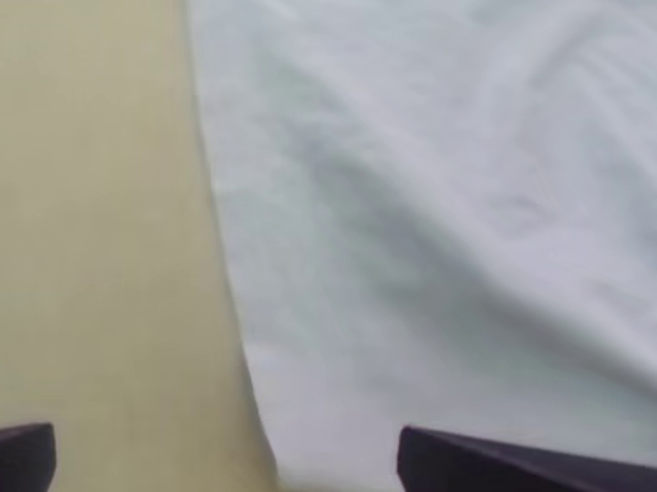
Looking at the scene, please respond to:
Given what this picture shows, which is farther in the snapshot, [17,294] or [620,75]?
[620,75]

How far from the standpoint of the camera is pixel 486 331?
0.795 ft

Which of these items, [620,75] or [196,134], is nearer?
[196,134]

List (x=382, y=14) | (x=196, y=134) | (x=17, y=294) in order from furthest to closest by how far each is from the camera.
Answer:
(x=382, y=14) > (x=196, y=134) > (x=17, y=294)

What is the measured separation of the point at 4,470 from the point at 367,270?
0.586ft

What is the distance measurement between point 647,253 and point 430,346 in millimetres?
132

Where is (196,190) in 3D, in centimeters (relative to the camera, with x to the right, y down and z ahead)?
(-5.5, -2.4, 24.2)

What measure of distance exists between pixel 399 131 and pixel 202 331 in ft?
0.40

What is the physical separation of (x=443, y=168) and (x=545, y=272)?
0.214 ft

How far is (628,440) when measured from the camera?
0.24 metres

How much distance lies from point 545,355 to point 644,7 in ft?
0.81

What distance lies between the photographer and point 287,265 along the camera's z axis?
23.7 cm

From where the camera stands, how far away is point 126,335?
221 mm

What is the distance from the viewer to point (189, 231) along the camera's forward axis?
23.7 centimetres

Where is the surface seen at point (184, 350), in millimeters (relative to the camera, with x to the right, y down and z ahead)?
(-56, 41, 223)

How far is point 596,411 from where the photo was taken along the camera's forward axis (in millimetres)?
241

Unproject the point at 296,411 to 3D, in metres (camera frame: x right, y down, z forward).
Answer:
(-0.012, 0.064, 0.222)

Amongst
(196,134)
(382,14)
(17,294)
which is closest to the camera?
(17,294)

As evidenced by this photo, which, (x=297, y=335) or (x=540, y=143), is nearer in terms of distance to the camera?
(x=297, y=335)

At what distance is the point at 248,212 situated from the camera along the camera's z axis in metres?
0.24

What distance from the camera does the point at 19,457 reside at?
0.08 m

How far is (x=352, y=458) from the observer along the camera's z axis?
0.22 metres

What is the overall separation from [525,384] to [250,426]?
0.389 ft
